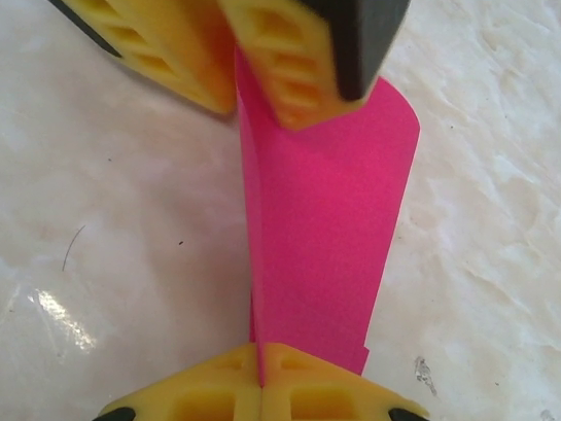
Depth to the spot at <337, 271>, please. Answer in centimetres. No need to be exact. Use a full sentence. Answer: Measured from the camera, the spot at <337, 271> is 13 centimetres away.
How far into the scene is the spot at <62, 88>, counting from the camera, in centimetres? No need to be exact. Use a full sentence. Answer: Seen from the camera, the spot at <62, 88> lies at a depth of 12 centimetres.
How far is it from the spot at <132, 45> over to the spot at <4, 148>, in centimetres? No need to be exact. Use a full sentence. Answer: The actual distance between the spot at <132, 45> and the spot at <4, 148> is close to 5 centimetres.
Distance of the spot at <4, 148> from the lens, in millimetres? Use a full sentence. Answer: The distance from the camera to the spot at <4, 148> is 108 millimetres.
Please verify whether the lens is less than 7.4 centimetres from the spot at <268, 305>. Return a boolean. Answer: False
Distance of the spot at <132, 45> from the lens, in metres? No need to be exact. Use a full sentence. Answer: In this image, the depth of the spot at <132, 45> is roughly 0.09 metres.
